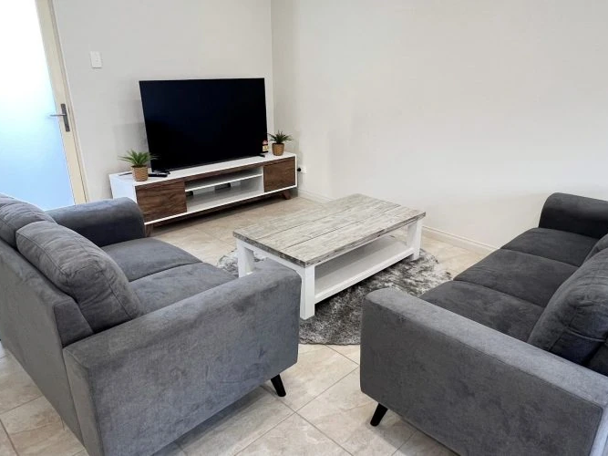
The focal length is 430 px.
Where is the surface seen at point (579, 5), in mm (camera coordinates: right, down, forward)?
(1695, -1368, 2508)

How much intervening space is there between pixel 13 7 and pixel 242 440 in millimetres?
3447

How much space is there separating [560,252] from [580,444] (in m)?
1.45

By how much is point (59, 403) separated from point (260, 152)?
328 centimetres

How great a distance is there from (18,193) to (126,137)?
0.93 metres

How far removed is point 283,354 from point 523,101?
7.88ft

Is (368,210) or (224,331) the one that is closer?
(224,331)

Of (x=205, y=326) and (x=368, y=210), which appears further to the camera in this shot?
(x=368, y=210)

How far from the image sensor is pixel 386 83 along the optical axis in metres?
3.72

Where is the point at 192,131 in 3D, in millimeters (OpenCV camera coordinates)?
(-987, -866, 4007)

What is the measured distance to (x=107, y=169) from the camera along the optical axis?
396cm

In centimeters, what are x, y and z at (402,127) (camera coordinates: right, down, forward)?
(86, -88, 370)

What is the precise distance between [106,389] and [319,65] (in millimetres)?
3647

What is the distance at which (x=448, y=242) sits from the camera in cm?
362

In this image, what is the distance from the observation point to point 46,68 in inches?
141

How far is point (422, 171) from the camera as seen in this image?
367cm

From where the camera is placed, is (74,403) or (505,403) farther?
(74,403)

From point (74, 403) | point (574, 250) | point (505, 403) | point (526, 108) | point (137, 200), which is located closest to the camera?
point (505, 403)

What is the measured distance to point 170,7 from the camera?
3.93 m

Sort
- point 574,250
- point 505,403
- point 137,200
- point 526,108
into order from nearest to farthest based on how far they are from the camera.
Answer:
point 505,403, point 574,250, point 526,108, point 137,200

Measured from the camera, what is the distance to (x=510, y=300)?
186 cm

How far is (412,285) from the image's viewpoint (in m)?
2.89

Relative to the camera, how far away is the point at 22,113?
354 cm
